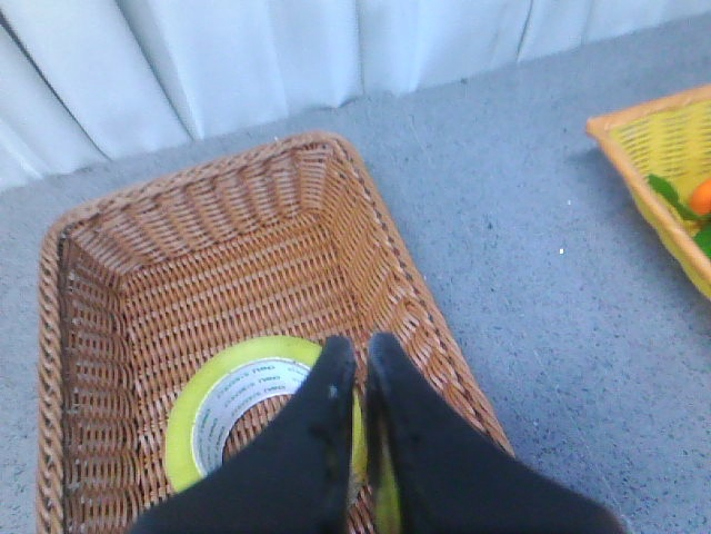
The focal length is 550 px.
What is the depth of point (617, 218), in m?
0.446
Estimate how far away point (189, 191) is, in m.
0.427
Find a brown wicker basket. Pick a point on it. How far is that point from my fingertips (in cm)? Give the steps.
Where the fingertips would meet: pixel (354, 400), depth ≈ 11.6 cm
Brown wicker basket: pixel (270, 239), depth ≈ 44.7 cm
Ahead = object depth - fingertip depth = 44.7 - 11.6 = 33.1 cm
Right of the fingertips ≈ -7.0 cm
Down from the fingertips ≈ -3.7 cm
Straight-line distance = sqrt(ahead^2 + right^2 + down^2) = sqrt(33.1^2 + (-7.0)^2 + (-3.7)^2) = 34.0 cm
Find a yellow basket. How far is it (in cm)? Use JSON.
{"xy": [660, 138], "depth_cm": 43.1}
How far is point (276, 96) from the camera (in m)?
0.530
